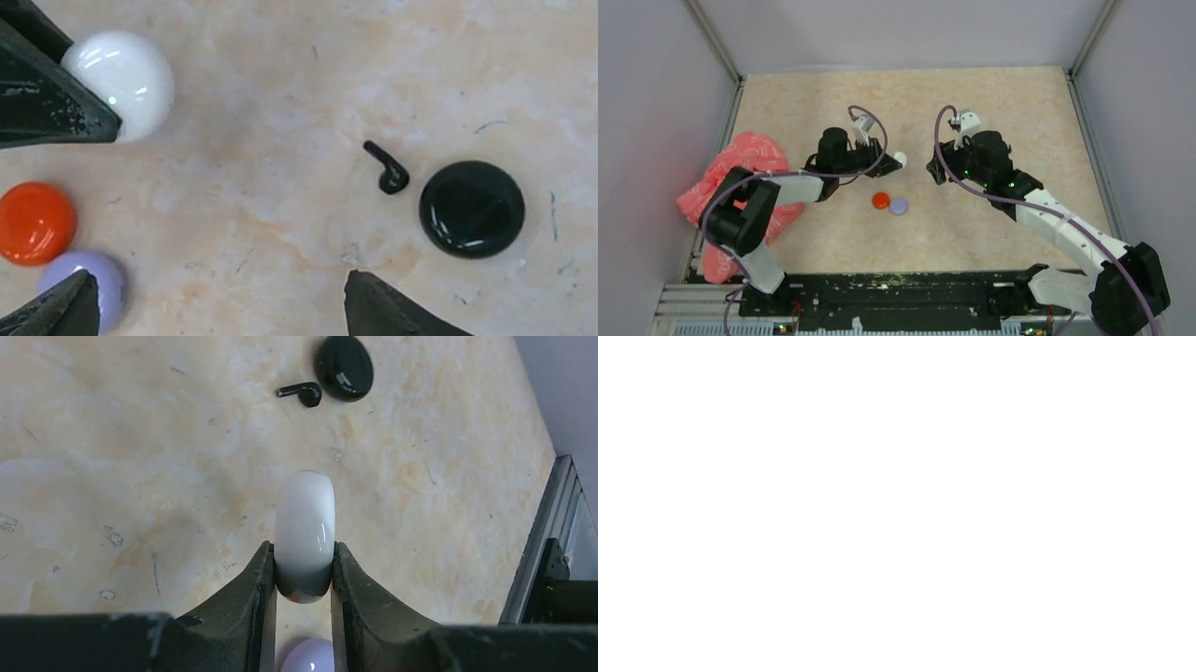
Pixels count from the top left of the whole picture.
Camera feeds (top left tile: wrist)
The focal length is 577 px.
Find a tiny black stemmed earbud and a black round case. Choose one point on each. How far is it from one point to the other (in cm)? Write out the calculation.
Tiny black stemmed earbud: at (387, 169), depth ≈ 29.5 cm
Black round case: at (472, 209), depth ≈ 27.5 cm
Offset across the image ≈ 4.1 cm
Depth offset = 29.5 - 27.5 = 2.0 cm
Straight-line distance = sqrt(offset across the image^2 + depth offset^2) = sqrt(4.1^2 + 2.0^2) = 4.6 cm
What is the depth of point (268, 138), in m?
0.32
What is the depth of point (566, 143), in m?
0.29
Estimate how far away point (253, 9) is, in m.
0.34
